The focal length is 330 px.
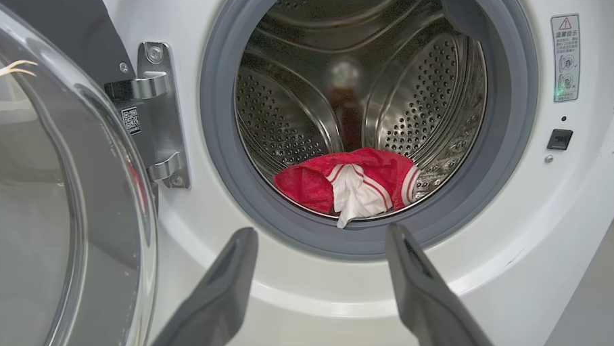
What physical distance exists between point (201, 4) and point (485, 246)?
14.96 inches

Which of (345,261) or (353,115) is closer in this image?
(345,261)

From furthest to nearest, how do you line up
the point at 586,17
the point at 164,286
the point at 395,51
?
1. the point at 395,51
2. the point at 164,286
3. the point at 586,17

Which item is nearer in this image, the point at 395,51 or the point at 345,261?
the point at 345,261

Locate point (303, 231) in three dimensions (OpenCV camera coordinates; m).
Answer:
(-0.005, 0.067, 0.377)

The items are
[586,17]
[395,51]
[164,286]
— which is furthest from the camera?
[395,51]

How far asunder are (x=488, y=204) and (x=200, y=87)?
0.319m

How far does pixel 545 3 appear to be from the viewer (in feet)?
0.869

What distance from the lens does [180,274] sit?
14.85 inches

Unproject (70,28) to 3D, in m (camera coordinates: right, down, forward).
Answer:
(-0.138, -0.085, 0.199)

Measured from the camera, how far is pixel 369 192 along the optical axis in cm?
43.8

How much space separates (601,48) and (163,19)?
382 mm

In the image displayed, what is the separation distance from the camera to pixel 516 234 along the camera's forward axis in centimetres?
36.1

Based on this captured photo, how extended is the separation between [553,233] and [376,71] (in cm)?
37.0

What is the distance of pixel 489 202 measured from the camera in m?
0.353

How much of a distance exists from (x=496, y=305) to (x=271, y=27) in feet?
1.731

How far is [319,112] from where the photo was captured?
61.8cm

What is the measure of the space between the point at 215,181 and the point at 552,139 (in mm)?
344

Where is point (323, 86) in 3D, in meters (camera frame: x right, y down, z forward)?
(0.029, -0.155, 0.598)

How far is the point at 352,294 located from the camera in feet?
1.337

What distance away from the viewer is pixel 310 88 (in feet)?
1.970

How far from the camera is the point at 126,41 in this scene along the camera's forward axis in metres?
0.281

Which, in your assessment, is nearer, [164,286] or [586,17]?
[586,17]
